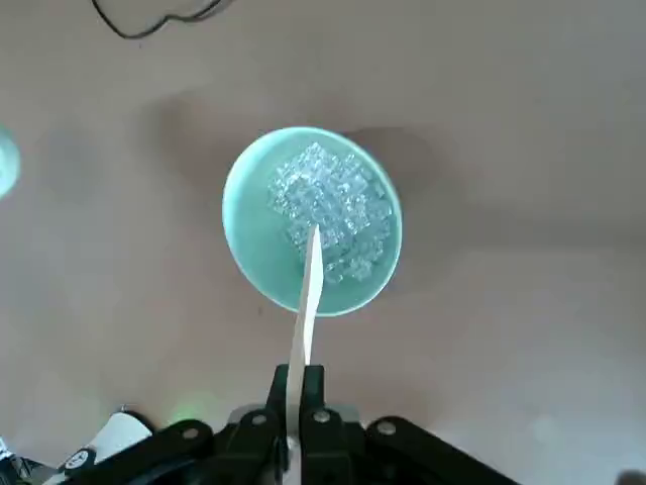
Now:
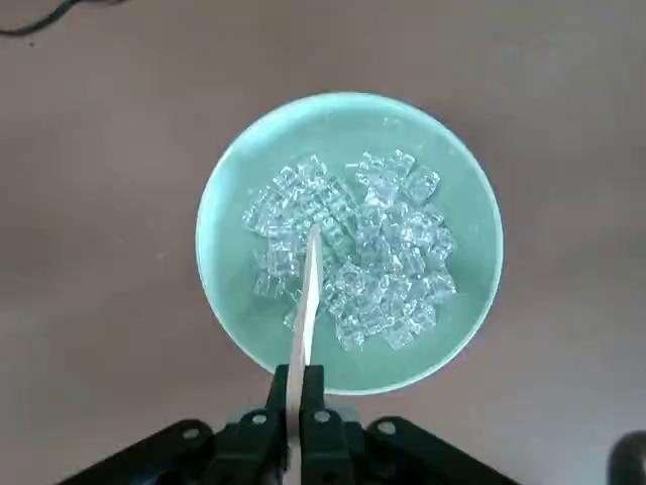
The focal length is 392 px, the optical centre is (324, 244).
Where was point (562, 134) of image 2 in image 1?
[497, 159]
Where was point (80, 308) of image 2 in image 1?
[161, 227]
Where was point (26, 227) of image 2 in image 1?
[132, 168]
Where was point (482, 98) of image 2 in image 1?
[440, 123]
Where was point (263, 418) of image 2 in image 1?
on the gripper
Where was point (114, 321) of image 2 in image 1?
[181, 240]
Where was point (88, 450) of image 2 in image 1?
[162, 319]
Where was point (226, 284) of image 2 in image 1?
[241, 232]
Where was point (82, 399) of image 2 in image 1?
[160, 286]
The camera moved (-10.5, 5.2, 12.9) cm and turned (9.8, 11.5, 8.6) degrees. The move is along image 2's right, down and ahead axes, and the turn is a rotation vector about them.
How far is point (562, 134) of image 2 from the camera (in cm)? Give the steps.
In image 1: (497, 159)
Lens distortion: small
With the camera's turn undone = (497, 159) rotated by (-9.8, -11.5, -8.6) degrees = (398, 213)
Shift in x = 398 − 562 = -164 px
Pixels from centre = 398 − 324 = 74 px
Depth = (focal length × move right − pixels from centre × move ahead) ÷ shift = (392 × (-10.5) − 74 × 12.9) ÷ (-164) = (-4116 − 954.6) ÷ (-164) = -5070.6 ÷ (-164) = 30.9 cm
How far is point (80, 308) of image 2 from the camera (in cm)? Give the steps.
In image 1: (161, 227)
Lens distortion: small
With the camera's turn undone = (161, 227) rotated by (-9.8, -11.5, -8.6) degrees = (60, 331)
Shift in y = 331 − 308 = 23 px
Pixels from centre = 331 − 244 = 87 px
Depth = (focal length × move down − pixels from centre × move ahead) ÷ shift = (392 × 5.2 − 87 × 12.9) ÷ 23 = (2038.4 − 1122.3) ÷ 23 = 916.1 ÷ 23 = 39.8 cm
